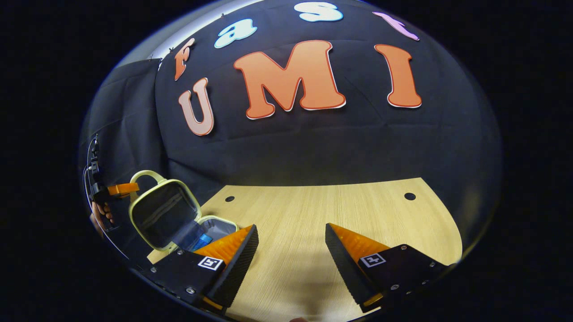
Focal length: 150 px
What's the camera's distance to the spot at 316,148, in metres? I'd say 0.518 m.
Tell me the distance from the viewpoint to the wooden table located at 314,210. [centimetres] It's roughly 50.6 cm from the lens.
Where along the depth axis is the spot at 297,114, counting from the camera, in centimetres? Its depth is about 45.7 cm.
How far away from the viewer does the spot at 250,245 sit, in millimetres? Its depth is about 113 mm.
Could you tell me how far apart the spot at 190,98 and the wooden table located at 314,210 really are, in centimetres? That's roughly 80.8 cm.
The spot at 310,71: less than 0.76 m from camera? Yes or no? yes
